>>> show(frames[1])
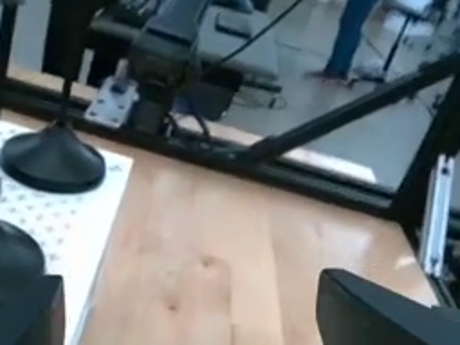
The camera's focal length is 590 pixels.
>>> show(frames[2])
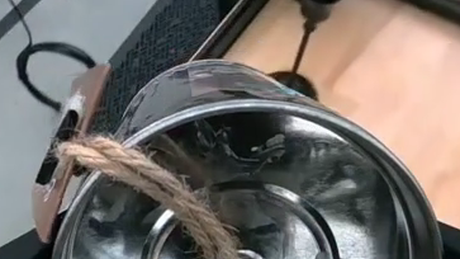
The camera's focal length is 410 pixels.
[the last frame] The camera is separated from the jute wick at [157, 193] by 7.3 centimetres.
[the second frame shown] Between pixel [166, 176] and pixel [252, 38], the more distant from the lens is pixel [252, 38].
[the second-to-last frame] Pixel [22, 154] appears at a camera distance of 34.6 centimetres.
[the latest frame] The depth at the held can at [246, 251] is 8.2 centimetres.
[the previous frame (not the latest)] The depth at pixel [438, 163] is 79.0 centimetres.
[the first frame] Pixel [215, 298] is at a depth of 54.4 centimetres.
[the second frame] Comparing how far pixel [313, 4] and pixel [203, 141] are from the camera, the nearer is pixel [203, 141].
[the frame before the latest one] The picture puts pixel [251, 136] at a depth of 88.0 centimetres.
